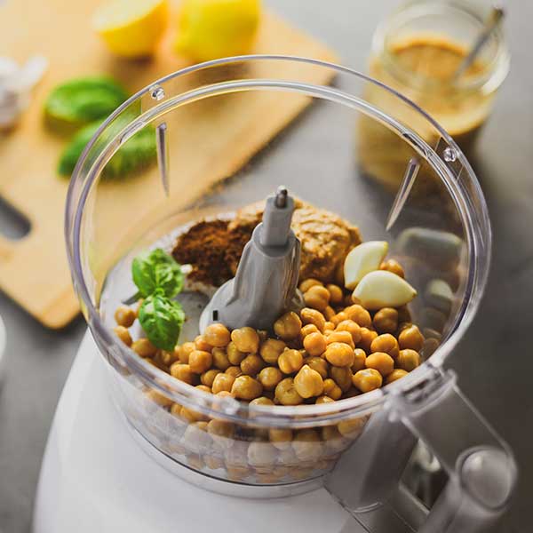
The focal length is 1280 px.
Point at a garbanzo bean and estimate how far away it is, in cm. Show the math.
Position in the image: (308, 383)
Opposite edges: (300, 369), (316, 395)
Span in the image = √((316 - 300)² + (395 - 369)²) = 31 px
Real span ≈ 1.3 cm
Depth = focal length · real span / span in the image = 1280 · 1.3 / 31 = 53.7 cm
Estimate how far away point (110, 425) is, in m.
0.563
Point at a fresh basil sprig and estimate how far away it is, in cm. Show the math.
Position in the image: (159, 297)
Opposite edges: (154, 250), (167, 350)
Span in the image = √((167 - 154)² + (350 - 250)²) = 101 px
Real span ≈ 4.5 cm
Depth = focal length · real span / span in the image = 1280 · 4.5 / 101 = 57.0 cm
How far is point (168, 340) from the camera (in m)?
0.559
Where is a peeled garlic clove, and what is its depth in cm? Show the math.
Position in the image: (383, 290)
Opposite edges: (354, 290), (416, 291)
Span in the image = √((416 - 354)² + (291 - 290)²) = 62 px
Real span ≈ 2.8 cm
Depth = focal length · real span / span in the image = 1280 · 2.8 / 62 = 57.8 cm
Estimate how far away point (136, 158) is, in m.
0.599
